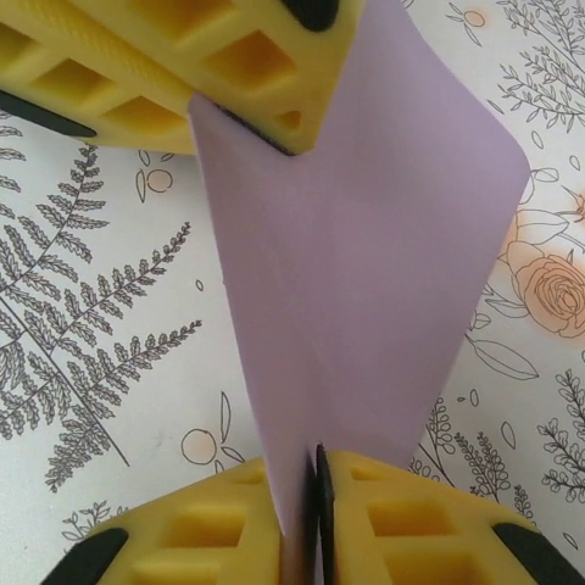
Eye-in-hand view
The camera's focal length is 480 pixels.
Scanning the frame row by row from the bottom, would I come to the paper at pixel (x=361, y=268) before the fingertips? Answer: Nope.
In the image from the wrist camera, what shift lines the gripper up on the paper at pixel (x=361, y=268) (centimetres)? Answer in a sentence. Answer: The sideways and vertical offset from the gripper's axis to the paper at pixel (x=361, y=268) is 1.4 centimeters right and 2.4 centimeters up.
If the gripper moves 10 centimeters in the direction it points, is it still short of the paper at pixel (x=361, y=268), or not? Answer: nope
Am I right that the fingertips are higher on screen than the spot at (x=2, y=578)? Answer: Yep.
